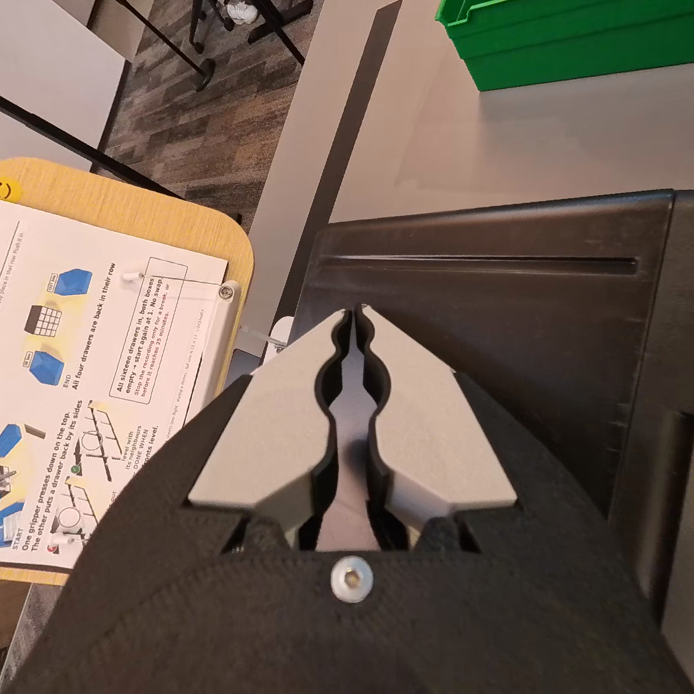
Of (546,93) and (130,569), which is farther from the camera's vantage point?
(546,93)

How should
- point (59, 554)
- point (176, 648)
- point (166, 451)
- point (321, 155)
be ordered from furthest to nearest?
point (321, 155) > point (59, 554) > point (166, 451) > point (176, 648)

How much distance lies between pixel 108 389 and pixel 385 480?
1.007ft

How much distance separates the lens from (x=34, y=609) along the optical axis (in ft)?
7.72

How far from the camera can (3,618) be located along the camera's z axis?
2.38m

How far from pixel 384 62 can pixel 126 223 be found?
439 mm

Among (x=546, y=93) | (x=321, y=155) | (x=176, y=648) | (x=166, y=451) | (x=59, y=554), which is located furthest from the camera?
(x=321, y=155)

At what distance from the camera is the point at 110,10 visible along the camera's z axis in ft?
11.92

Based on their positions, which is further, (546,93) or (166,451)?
(546,93)

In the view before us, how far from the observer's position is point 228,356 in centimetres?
31.3

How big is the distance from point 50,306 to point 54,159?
428.6 centimetres

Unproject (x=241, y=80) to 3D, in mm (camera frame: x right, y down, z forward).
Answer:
(-691, -1747, 2208)

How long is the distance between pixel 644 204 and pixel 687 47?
12.32 inches

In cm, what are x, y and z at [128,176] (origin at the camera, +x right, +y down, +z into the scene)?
(-103.8, -81.6, 162.6)

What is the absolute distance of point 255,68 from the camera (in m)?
2.13

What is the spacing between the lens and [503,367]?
11.8cm

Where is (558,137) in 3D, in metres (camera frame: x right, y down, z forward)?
(0.210, -0.208, 0.327)

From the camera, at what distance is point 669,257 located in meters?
0.10

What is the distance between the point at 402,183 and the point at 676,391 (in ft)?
1.33

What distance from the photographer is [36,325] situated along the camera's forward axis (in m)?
0.29

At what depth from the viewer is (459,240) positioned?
137 millimetres

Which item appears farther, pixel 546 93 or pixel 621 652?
pixel 546 93

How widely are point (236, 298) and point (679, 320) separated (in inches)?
11.36
